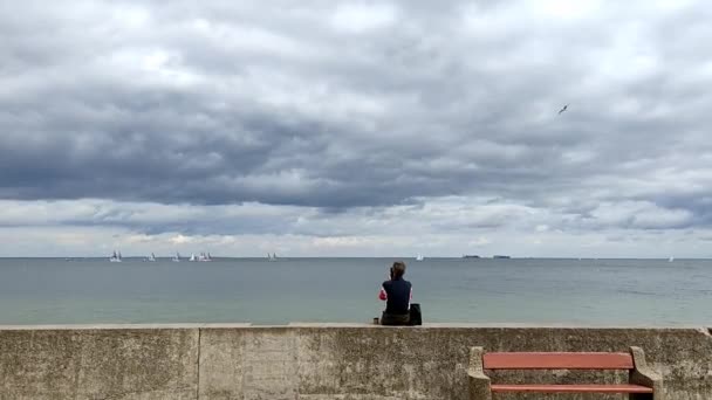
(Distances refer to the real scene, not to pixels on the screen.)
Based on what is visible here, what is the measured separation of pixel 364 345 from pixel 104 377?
241 cm

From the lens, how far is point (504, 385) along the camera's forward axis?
549 centimetres

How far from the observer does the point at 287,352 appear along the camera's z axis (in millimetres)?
6145

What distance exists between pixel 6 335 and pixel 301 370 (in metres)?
2.72

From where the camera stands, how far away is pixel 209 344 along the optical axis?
20.0 feet

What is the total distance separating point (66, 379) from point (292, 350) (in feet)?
6.78

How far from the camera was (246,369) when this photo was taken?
20.0ft

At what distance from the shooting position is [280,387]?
608 centimetres

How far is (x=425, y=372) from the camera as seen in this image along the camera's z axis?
240 inches

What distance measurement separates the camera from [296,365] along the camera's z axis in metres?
6.12

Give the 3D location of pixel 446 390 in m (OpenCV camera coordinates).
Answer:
(0.84, 1.76, 6.05)

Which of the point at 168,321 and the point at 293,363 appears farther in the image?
the point at 168,321

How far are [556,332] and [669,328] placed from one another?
109cm

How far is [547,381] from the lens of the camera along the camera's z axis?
601cm

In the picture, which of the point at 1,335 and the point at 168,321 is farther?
the point at 168,321

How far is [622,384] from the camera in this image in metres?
6.03

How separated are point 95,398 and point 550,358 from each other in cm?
403

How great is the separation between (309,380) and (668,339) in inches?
135

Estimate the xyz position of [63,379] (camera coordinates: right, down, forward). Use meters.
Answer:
(-2.67, 1.64, 5.96)

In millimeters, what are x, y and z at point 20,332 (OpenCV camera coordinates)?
(-3084, 1222, 5996)

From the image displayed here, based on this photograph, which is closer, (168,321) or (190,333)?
(190,333)
